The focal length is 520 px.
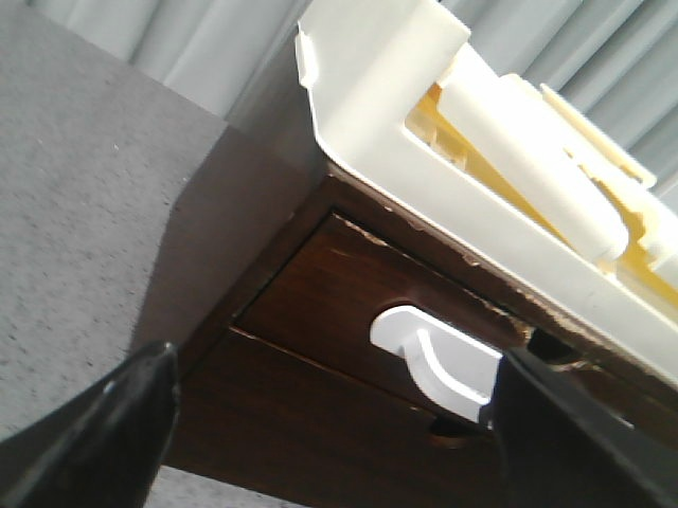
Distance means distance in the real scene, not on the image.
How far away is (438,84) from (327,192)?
2.41 inches

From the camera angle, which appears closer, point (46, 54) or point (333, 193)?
point (333, 193)

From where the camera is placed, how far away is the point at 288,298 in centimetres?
24.3

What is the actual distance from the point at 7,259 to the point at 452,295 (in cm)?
28.4

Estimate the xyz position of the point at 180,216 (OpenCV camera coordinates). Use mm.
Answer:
(-133, -14, 436)

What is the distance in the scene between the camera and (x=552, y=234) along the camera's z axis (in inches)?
10.00

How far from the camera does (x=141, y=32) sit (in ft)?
2.068

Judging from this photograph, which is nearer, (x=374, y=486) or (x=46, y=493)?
(x=46, y=493)

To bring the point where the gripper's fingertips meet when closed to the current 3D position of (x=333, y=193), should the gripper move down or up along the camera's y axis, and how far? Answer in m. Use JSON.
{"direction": "up", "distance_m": 0.049}

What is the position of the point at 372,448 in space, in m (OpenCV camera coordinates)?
(0.020, 0.130, 0.317)

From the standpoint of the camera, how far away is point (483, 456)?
338mm

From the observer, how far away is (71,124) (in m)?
0.488

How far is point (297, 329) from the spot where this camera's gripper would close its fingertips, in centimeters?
14.1

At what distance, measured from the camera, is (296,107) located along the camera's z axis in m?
0.291

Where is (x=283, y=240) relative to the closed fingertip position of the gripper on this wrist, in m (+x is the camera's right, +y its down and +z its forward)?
(-0.024, -0.030, 0.108)

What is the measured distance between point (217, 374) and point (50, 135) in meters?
0.312

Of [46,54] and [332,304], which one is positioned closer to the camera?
[332,304]

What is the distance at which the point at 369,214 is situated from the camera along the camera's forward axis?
222mm

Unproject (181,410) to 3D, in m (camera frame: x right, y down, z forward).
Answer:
(-0.083, 0.094, 0.278)

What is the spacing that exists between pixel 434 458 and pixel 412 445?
2.3 cm

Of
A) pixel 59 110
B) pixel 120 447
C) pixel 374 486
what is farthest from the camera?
pixel 59 110

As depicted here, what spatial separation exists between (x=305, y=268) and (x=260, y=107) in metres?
0.188

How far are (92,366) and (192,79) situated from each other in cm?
44.7

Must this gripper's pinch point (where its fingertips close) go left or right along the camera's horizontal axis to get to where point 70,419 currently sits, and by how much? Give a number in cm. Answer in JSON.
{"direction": "left", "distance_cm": 4.0}

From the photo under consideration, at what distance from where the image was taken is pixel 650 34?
746mm

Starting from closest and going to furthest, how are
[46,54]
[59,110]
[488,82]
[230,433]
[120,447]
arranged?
[120,447] → [488,82] → [230,433] → [59,110] → [46,54]

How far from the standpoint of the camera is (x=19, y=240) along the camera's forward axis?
1.173 feet
